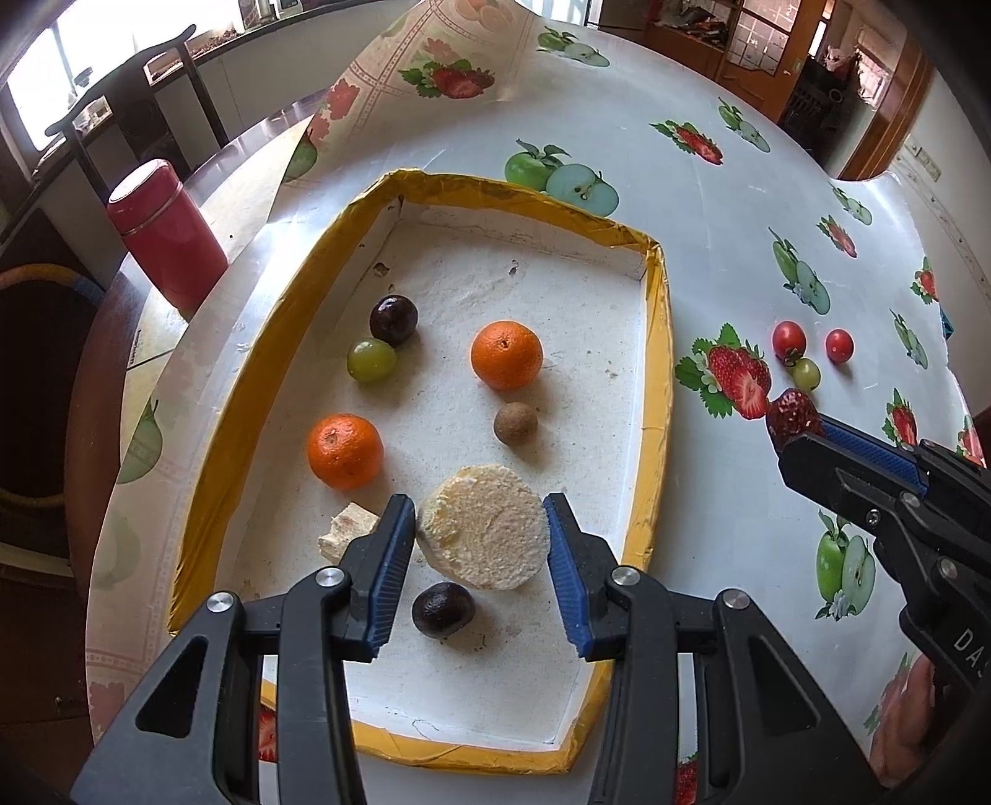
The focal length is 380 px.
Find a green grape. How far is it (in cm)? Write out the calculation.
Location: (373, 359)
Edge pixels: (347, 360), (397, 360)
Apparent size = 397 - 347 = 50 px
True size ≈ 2.6 cm
Distance = focal length × true size / apparent size = 380 × 2.6 / 50 = 19.8 cm
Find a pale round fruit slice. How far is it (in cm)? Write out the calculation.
Location: (483, 532)
Edge pixels: (440, 573), (530, 489)
Apparent size = √((530 - 440)² + (573 - 489)²) = 123 px
True size ≈ 3.5 cm
Distance = focal length × true size / apparent size = 380 × 3.5 / 123 = 10.8 cm
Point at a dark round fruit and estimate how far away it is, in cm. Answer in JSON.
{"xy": [445, 607], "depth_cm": 13.9}
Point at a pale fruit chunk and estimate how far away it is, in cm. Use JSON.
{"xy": [356, 521], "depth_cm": 14.8}
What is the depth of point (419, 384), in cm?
20.3
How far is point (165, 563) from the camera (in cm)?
14.7
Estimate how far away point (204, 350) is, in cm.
19.9
